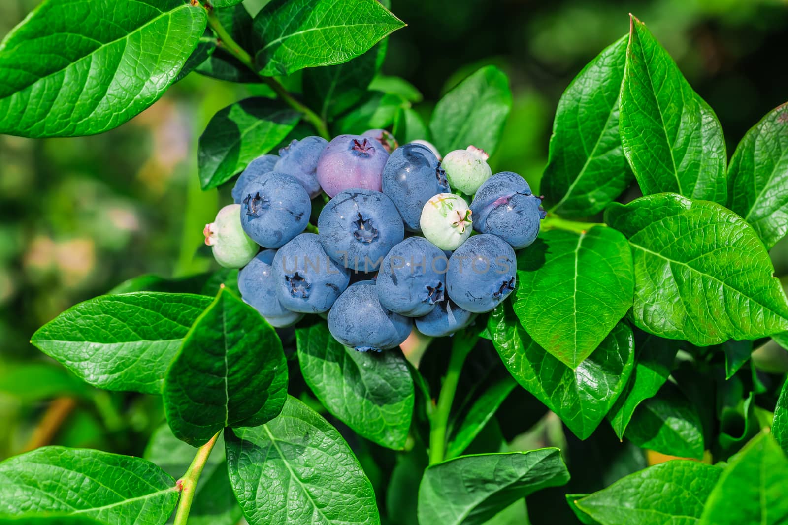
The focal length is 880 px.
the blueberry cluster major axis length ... 2.2 inches
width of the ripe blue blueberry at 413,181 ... 0.6 inches
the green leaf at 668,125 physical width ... 0.7 inches
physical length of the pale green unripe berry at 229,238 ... 0.4 inches
